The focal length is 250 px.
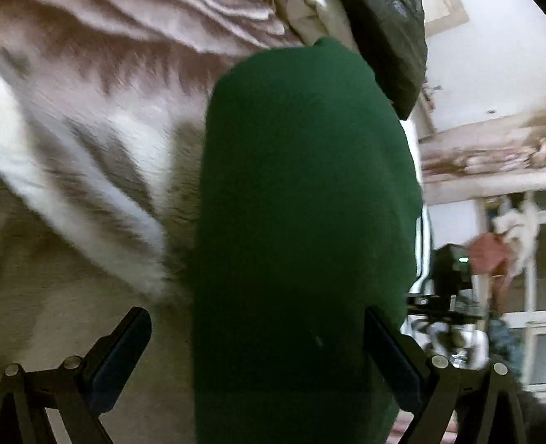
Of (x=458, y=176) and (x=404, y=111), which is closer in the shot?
(x=404, y=111)

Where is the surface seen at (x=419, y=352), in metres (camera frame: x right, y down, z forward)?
(0.054, 0.046, 0.071)

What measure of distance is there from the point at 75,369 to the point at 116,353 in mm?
18

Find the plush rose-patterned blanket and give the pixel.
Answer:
(60, 169)

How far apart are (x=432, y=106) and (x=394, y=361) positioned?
178.8 cm

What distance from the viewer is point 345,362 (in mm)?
94

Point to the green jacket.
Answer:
(306,210)

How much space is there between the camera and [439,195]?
1.231 metres

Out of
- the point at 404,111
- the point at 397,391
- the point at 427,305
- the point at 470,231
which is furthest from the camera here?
the point at 470,231

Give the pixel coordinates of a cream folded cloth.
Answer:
(310, 8)

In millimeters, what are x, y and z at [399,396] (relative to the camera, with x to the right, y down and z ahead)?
(47, 61, 66)

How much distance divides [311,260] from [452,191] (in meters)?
1.480

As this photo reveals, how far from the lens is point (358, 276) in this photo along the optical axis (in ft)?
0.349

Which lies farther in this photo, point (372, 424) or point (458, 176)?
point (458, 176)

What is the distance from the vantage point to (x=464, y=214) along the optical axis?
114.9 centimetres

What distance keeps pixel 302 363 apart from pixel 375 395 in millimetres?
40

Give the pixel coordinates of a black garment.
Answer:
(384, 32)

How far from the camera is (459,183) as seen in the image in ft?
3.696

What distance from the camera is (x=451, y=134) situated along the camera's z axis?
1301 mm

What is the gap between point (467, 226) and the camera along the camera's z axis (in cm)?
110.9
